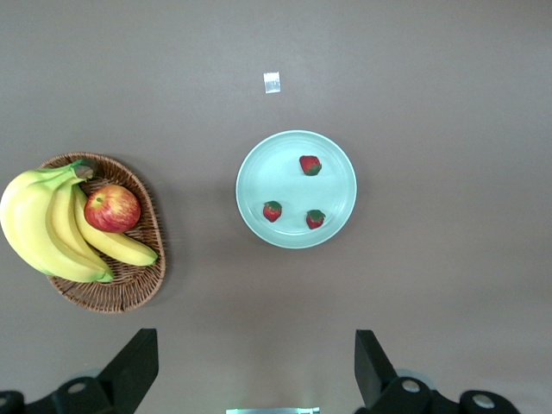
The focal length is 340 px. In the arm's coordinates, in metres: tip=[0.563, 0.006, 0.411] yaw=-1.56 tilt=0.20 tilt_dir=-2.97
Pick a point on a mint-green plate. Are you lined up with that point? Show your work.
Mint-green plate: at (271, 176)
Where the gripper would land: (264, 178)
Error right in the image ≈ 0.012 m
Error up in the image ≈ 0.002 m
Image right, in the arm's axes = (cos(yaw), sin(yaw)) = (cos(-1.56), sin(-1.56)) = (0.011, -1.000)
Image up, in the arm's axes = (-sin(yaw), cos(yaw)) = (1.000, 0.011)
Move = error right × image right + error up × image up = 0.012 × (0.011, -1.000) + 0.002 × (1.000, 0.011) = (0.002, -0.012) m
New position = tip + move = (0.563, 0.006) + (0.002, -0.012) = (0.565, -0.006) m
Distance to move = √(0.002² + (-0.012)²) = 0.012 m
Lined up (within 0.02 m)? 0.012 < 0.02, so yes
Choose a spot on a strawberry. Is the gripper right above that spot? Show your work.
Strawberry: at (311, 166)
Where the gripper would land: (264, 178)
Error right in the image ≈ 0.076 m
Error up in the image ≈ 0.023 m
Image right, in the arm's axes = (cos(yaw), sin(yaw)) = (cos(-1.56), sin(-1.56)) = (0.011, -1.000)
Image up, in the arm's axes = (-sin(yaw), cos(yaw)) = (1.000, 0.011)
Move = error right × image right + error up × image up = 0.076 × (0.011, -1.000) + 0.023 × (1.000, 0.011) = (0.024, -0.076) m
New position = tip + move = (0.563, 0.006) + (0.024, -0.076) = (0.587, -0.070) m
Distance to move = √(0.024² + (-0.076)²) = 0.080 m
Lined up (within 0.02 m)? 0.080 ≥ 0.02, so no
